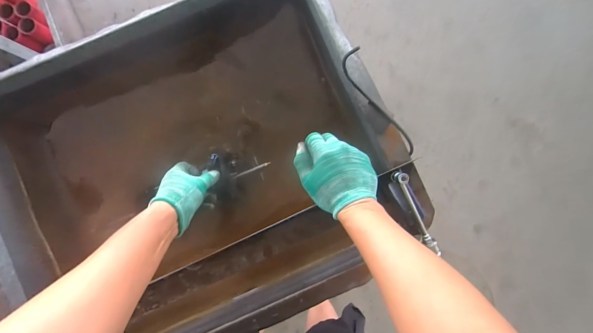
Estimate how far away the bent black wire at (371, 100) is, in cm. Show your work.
Opposite edges: (351, 48), (411, 155)
True size: about 20.6 cm
Size in the image = sqrt((411 - 351)^2 + (155 - 48)^2) = 123 px
Focal length: about 260 px
Depth = focal length * true size / size in the image = 260 * 20.6 / 123 = 43.5 cm
